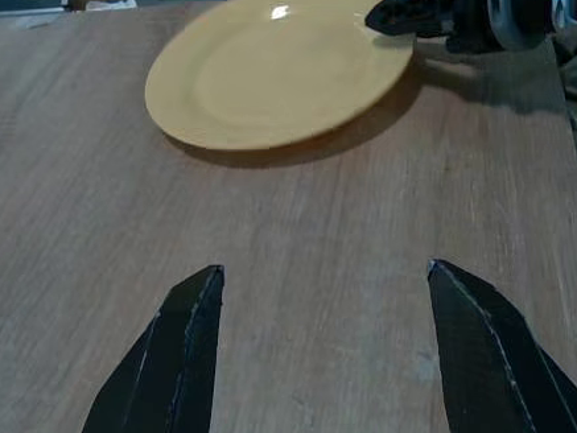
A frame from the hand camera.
The surface at (452, 370) has a depth from the camera of 9.4 centimetres.
From the camera's viewpoint, the farther of the surface at (280, 295) and the surface at (124, 205) is the surface at (124, 205).
Comparing how far the surface at (510, 159) and the surface at (266, 111) are from the camera, the farther is the surface at (266, 111).
